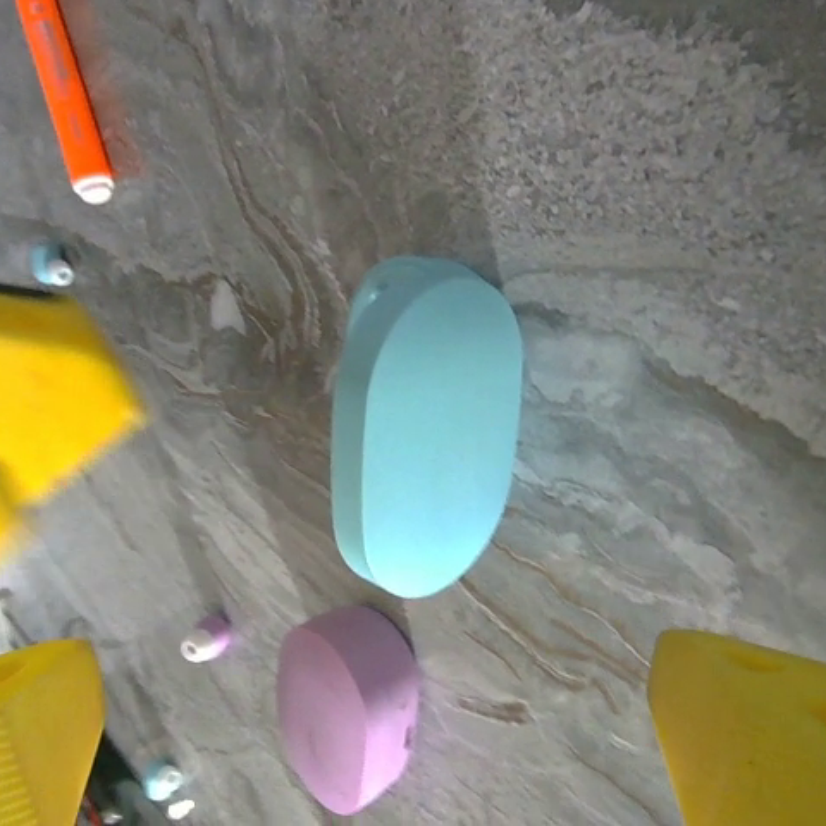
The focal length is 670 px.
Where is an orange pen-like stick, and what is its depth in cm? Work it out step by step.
Position in the image: (85, 162)
Endpoints: (47, 105), (86, 93)
Apparent size = sqrt((86 - 47)^2 + (105 - 93)^2) = 41 px
True size: about 1.7 cm
Depth = focal length * true size / apparent size = 670 * 1.7 / 41 = 27.8 cm
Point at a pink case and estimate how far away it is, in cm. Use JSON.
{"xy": [350, 675], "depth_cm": 17.3}
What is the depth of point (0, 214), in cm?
39.7
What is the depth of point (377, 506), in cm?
10.9
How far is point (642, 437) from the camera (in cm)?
12.7
